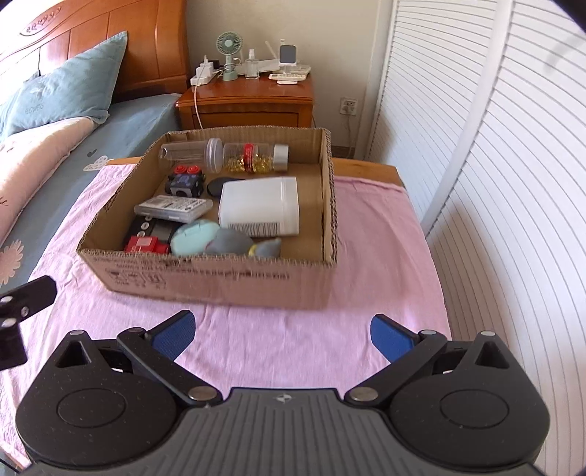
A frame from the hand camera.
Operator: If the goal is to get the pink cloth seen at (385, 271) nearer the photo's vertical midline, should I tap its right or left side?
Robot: Right
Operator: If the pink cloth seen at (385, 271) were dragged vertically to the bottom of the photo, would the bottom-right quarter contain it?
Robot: Yes
